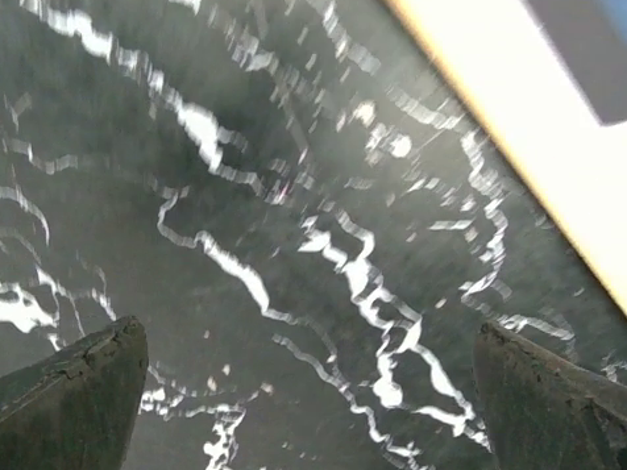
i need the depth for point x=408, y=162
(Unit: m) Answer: approx. 0.252m
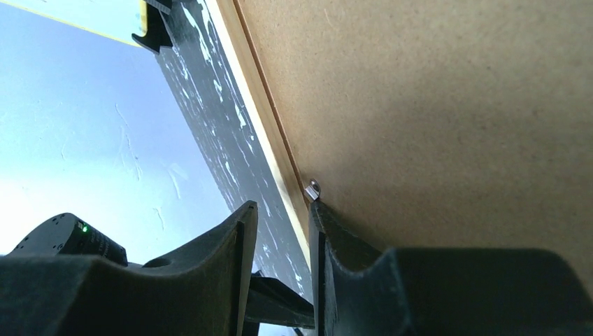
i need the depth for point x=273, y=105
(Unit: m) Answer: approx. 0.137m
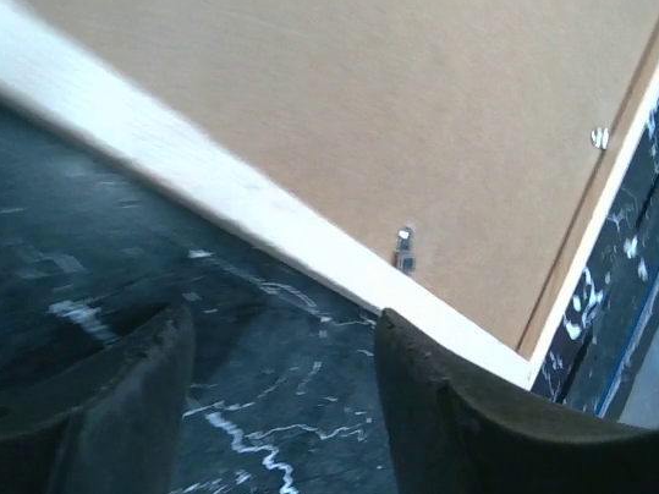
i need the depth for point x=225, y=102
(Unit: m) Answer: approx. 0.132m
